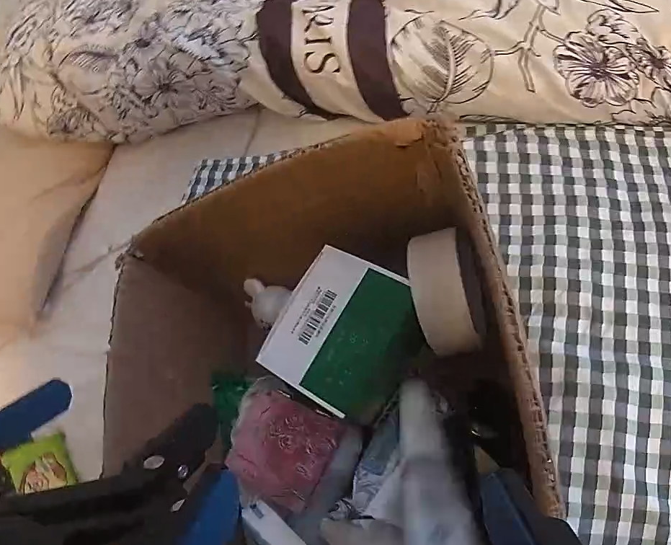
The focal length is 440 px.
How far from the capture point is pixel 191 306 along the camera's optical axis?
0.30 metres

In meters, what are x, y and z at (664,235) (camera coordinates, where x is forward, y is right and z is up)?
(0.265, 0.243, 0.041)

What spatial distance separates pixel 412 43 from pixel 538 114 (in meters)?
0.13

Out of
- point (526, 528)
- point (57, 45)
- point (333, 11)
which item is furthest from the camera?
point (57, 45)

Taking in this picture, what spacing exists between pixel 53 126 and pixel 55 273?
243mm

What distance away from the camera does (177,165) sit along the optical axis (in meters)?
0.59

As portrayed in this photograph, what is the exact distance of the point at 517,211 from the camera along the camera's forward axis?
0.33 m

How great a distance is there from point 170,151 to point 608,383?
24.49 inches

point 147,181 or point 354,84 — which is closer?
point 354,84

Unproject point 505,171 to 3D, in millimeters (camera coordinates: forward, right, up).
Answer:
(354, 142, 91)

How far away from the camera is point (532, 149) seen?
1.149 ft

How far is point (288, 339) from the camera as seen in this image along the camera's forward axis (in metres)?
0.27

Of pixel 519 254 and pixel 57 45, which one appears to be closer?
pixel 519 254

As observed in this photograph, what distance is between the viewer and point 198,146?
58.6 centimetres

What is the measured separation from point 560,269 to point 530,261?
0.02 meters

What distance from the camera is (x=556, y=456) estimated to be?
238mm

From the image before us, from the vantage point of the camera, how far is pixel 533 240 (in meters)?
0.32

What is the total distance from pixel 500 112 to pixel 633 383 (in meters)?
0.26

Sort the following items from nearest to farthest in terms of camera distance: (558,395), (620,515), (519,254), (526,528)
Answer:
(526,528)
(620,515)
(558,395)
(519,254)

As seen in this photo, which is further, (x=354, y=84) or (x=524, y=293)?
(x=354, y=84)

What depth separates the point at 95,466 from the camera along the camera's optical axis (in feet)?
1.32

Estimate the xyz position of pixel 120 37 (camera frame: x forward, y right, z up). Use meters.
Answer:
(0.516, -0.303, 0.351)

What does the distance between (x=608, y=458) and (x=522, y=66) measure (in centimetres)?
32.4
